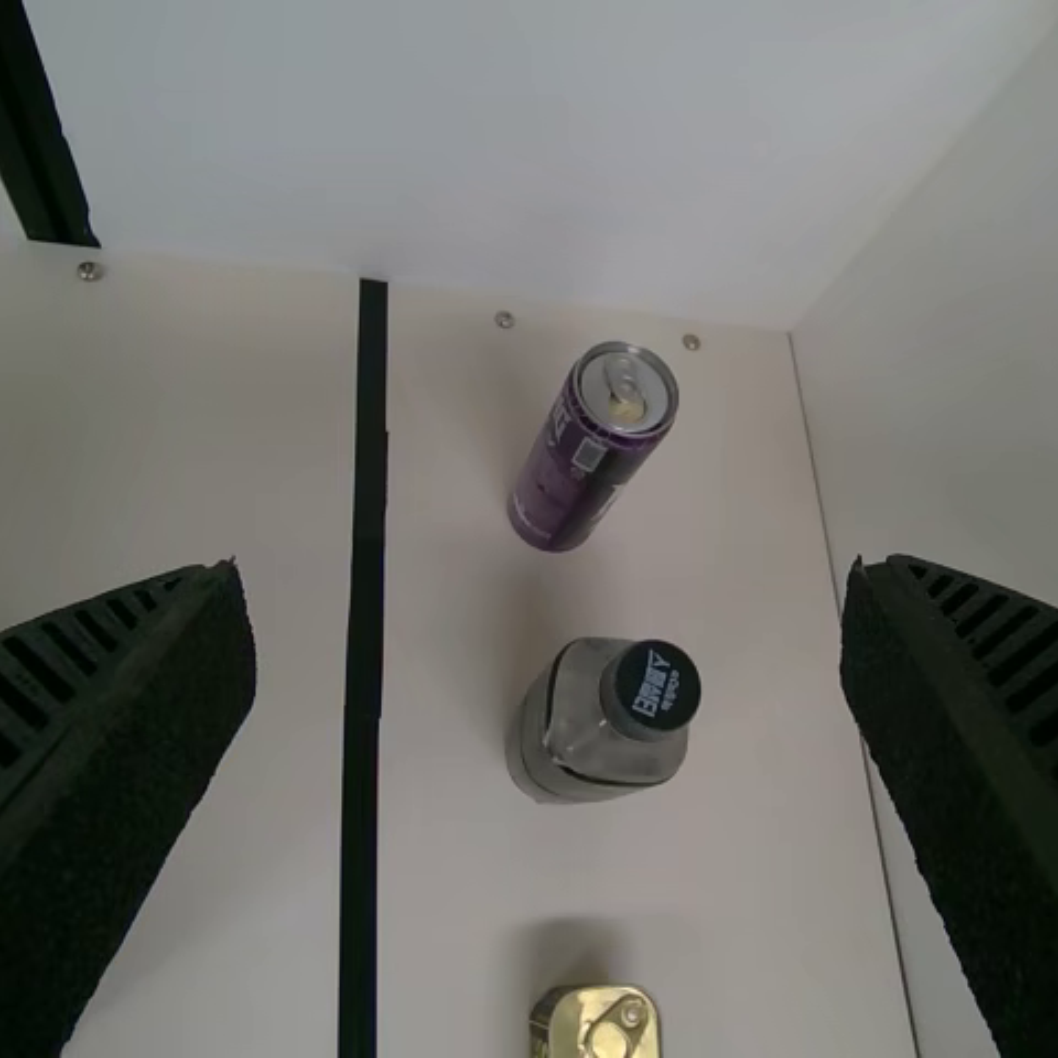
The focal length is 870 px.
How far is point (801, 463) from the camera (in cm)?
63.5
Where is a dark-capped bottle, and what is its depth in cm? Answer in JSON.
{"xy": [607, 724], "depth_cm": 36.6}
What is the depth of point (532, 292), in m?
0.609
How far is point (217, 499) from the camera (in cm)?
49.4
